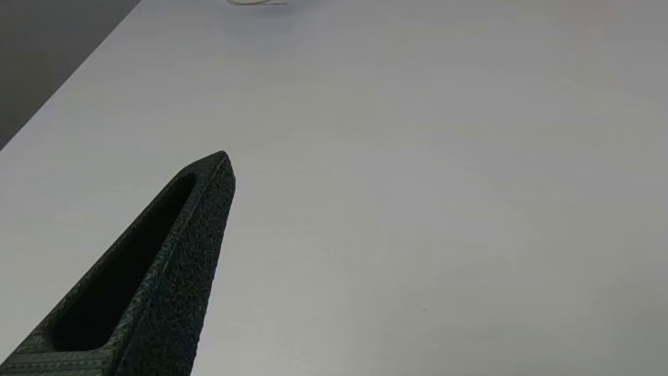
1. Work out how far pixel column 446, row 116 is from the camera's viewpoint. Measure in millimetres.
Maybe 370 mm.
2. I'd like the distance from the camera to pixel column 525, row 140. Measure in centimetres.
33.9 cm, roughly.
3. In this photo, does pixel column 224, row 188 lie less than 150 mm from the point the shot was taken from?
Yes
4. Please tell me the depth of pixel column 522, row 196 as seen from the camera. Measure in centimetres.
About 30.5 cm from the camera.
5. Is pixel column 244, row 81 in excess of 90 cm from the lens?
No
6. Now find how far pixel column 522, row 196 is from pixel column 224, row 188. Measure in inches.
roughly 8.7 in
